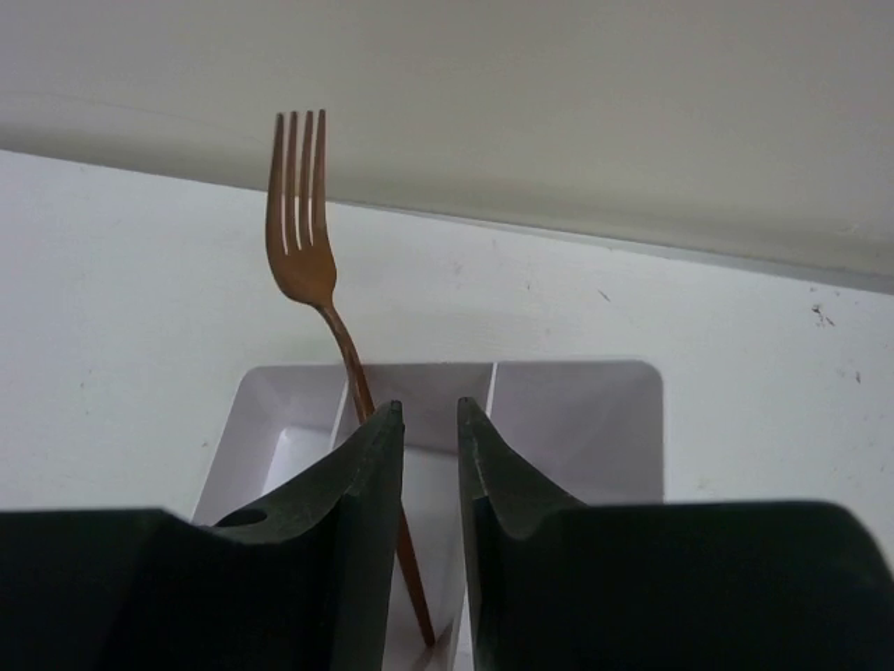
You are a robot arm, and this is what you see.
Operator: With respect to the gripper, is the white three-compartment container at (587,420) located on the left or on the right?
Robot: For the white three-compartment container at (587,420), it's right.
Operator: Side of the brown fork at (301,238) with respect to the end effector: left or right?
Robot: Should be left.
Operator: Estimate the distance from the camera to the white three-compartment container at (587,420).
Robot: About 19.3 cm.
Operator: Would the hand remain short of the brown fork at (301,238) following a 3 cm forward move along its axis?
Robot: Yes
